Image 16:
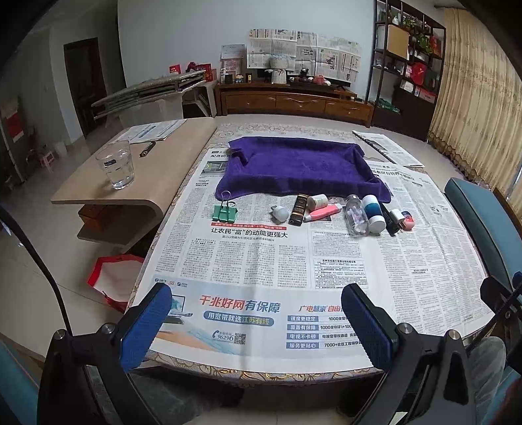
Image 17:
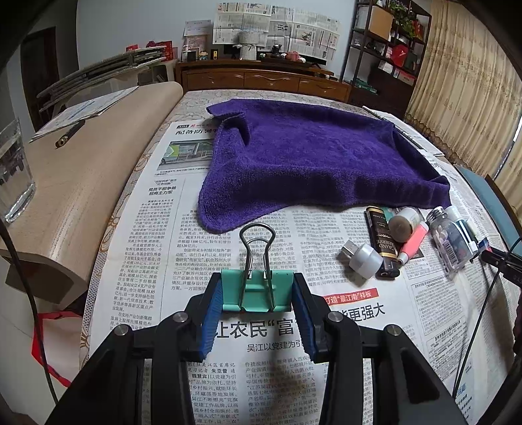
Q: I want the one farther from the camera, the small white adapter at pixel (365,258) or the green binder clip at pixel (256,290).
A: the small white adapter
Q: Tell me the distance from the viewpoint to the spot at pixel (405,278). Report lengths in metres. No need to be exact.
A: 0.15 m
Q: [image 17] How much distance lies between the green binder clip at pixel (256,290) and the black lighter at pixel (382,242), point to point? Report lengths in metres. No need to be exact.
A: 0.13 m
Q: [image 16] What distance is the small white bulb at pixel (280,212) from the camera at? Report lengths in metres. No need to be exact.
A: 0.36 m
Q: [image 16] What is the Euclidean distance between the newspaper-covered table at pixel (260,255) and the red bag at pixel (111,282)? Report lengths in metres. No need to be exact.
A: 0.51 m
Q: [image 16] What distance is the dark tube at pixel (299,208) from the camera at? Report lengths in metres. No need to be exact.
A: 0.38 m
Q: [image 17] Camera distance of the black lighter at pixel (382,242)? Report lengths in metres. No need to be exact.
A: 0.16 m
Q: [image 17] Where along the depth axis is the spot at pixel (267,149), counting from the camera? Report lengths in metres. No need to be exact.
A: 0.25 m
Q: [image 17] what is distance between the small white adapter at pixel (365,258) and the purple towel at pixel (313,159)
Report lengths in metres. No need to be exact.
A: 0.15 m
